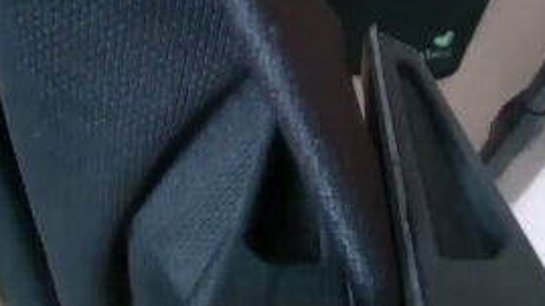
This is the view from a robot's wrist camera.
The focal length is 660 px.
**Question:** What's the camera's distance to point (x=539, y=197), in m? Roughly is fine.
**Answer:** Roughly 0.78 m.

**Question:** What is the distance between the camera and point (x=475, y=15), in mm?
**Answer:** Roughly 655 mm.

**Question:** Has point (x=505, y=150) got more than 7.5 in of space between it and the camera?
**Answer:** Yes.

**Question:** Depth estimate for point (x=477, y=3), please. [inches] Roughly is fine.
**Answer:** Roughly 25 in.

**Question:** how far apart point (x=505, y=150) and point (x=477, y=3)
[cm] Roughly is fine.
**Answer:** Roughly 23 cm.

